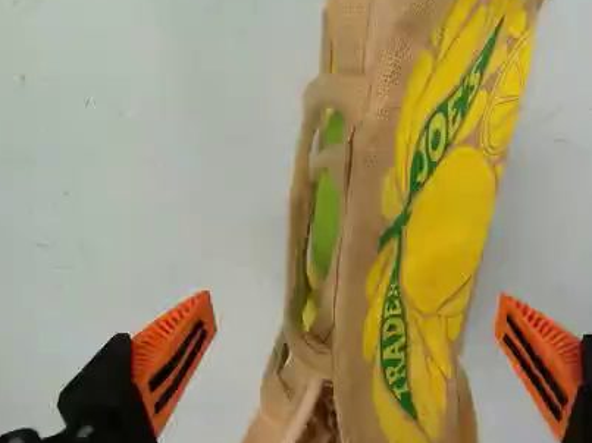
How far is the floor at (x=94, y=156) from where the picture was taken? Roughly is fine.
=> approximately 53 cm
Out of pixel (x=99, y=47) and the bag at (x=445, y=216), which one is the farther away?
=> pixel (x=99, y=47)
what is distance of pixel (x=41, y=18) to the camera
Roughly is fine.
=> approximately 50 cm
